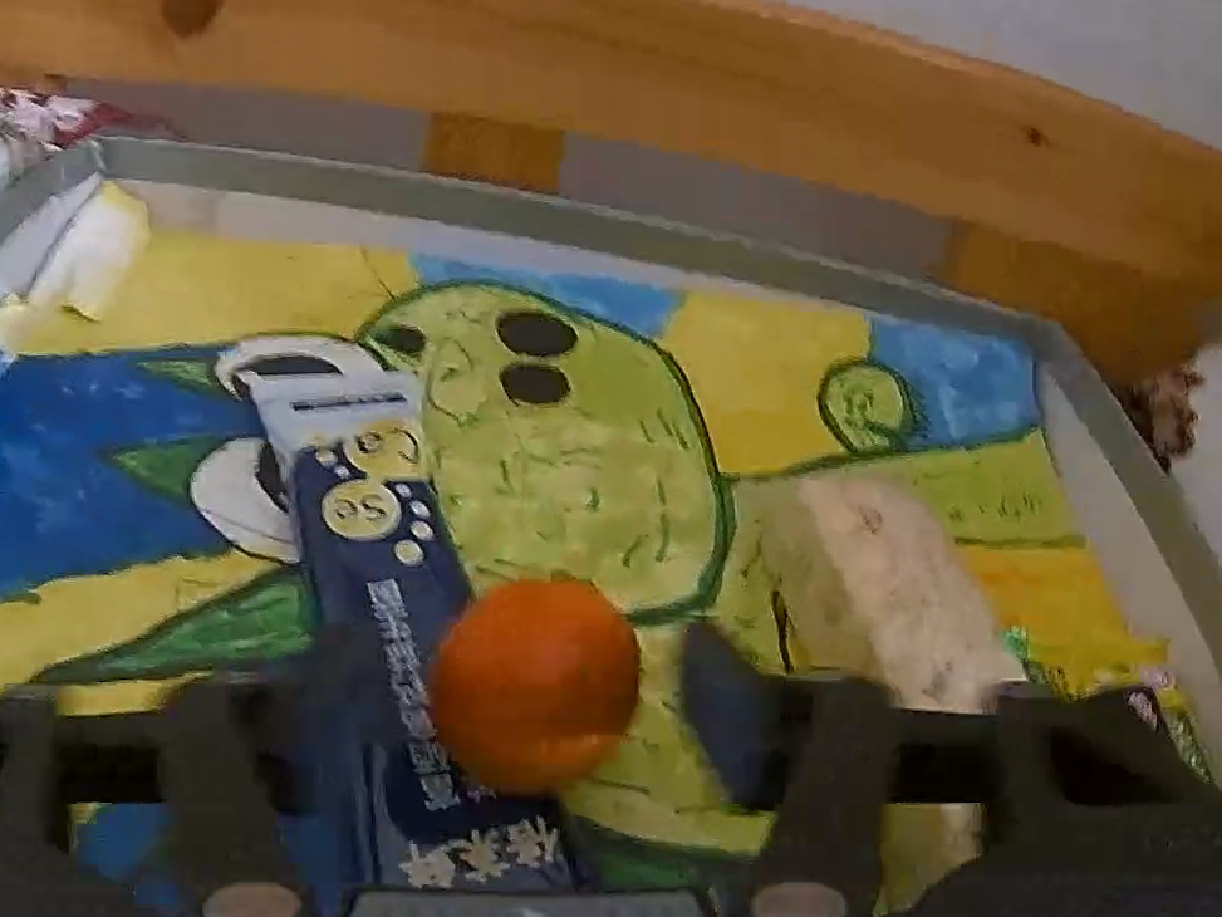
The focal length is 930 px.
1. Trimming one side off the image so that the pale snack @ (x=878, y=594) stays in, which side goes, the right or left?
Left.
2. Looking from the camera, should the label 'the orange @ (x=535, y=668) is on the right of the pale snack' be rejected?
Yes.
